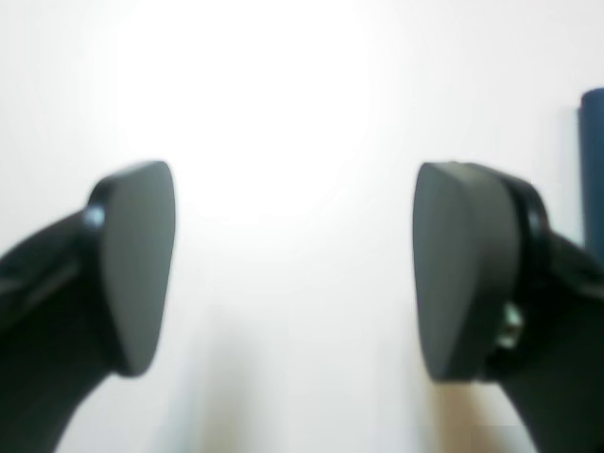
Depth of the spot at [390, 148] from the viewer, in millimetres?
160 mm.
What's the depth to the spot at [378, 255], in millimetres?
150 mm.
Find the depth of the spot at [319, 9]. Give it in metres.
0.177 m.
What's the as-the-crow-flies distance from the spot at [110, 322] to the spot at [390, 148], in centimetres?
10.6 cm.
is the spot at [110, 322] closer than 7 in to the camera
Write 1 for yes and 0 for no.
1
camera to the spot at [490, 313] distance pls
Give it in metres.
0.076 m.
